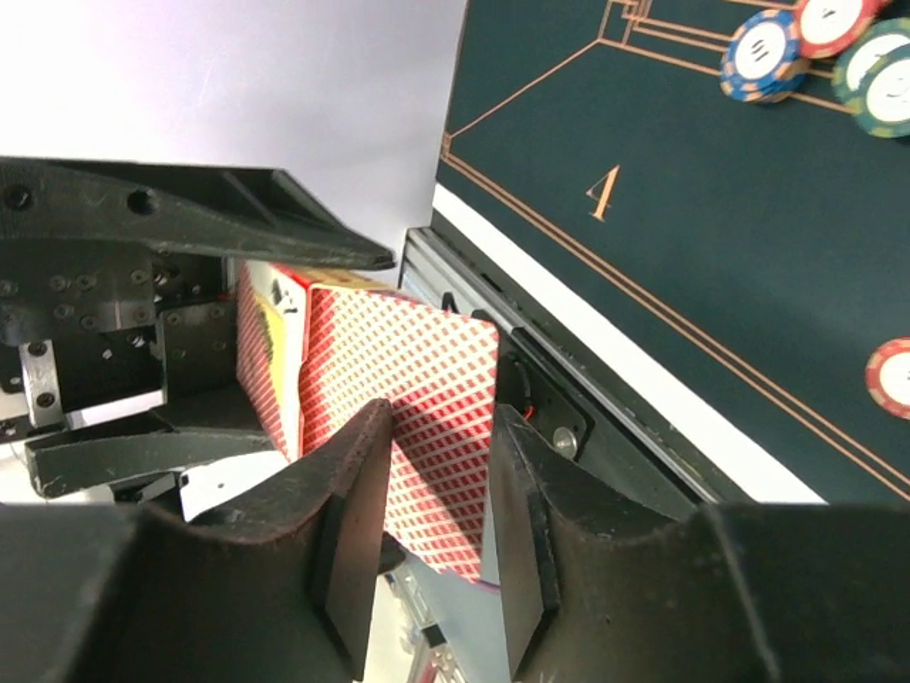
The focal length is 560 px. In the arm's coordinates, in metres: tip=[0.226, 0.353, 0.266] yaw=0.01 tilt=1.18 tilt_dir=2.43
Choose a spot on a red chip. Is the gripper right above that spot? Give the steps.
Red chip: pixel (889, 363)
Where the gripper would land: (440, 409)
Offset right in the picture ≈ -0.003 m
Offset up in the picture ≈ -0.019 m (measured parallel to the ground, though from here the point appears above the landing spot)
Picture right, in the arm's axes = (cos(yaw), sin(yaw)) = (cos(0.01), sin(0.01)) = (1.000, 0.010)
Picture up, in the arm's axes = (-sin(yaw), cos(yaw)) = (-0.010, 1.000)
Move = offset right · picture right + offset up · picture up = -0.003 · (1.000, 0.010) + (-0.019) · (-0.010, 1.000) = (-0.003, -0.019) m
Goal = tip + move = (0.226, 0.353) + (-0.003, -0.019) = (0.223, 0.334) m
Distance to move = √((-0.003)² + (-0.019)²) = 0.019 m
Lined up (within 0.02 m)? 0.019 < 0.02, so yes
